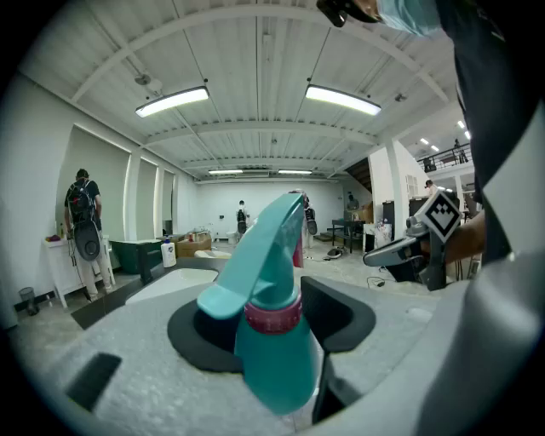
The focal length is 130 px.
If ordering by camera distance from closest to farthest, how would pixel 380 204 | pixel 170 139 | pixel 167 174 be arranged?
pixel 170 139
pixel 380 204
pixel 167 174

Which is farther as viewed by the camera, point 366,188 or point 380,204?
point 366,188

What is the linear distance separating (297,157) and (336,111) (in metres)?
2.178

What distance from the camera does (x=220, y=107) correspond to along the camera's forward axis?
1.769 metres

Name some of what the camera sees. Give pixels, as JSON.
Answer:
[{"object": "spray bottle", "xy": [274, 349]}]

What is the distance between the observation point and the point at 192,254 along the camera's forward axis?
2.723m

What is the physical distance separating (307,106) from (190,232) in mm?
3859

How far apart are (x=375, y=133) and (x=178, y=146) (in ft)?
16.468

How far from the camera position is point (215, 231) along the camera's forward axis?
501.6 cm

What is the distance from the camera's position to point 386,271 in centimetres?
187.8

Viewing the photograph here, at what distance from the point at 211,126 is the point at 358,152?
3.831m

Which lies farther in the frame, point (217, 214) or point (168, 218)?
point (217, 214)

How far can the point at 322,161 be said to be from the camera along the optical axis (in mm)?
4181

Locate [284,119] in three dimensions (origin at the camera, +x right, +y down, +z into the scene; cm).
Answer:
(24.0, -193.2, 221.6)

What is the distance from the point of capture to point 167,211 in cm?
352.5

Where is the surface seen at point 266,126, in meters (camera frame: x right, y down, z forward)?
(-0.132, -1.765, 2.229)

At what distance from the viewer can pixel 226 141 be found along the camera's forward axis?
9.647ft

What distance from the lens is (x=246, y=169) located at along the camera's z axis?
4573 millimetres
